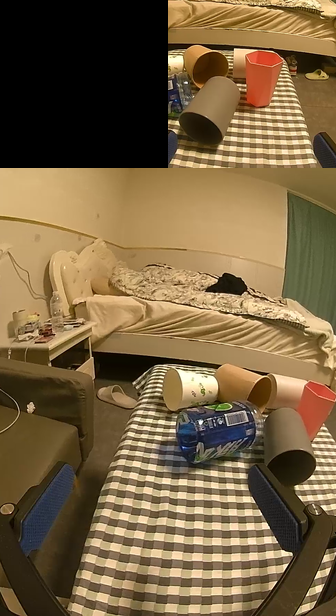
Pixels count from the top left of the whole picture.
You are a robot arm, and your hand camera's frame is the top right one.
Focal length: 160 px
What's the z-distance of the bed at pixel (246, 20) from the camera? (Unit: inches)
About 46.5 inches.
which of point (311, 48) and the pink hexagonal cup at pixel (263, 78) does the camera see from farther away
Point (311, 48) is more distant.
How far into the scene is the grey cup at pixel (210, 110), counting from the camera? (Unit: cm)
Maybe 21.2 centimetres.
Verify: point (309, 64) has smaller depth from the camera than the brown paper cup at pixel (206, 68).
no
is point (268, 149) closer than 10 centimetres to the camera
no
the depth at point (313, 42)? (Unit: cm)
122.6 centimetres, roughly.
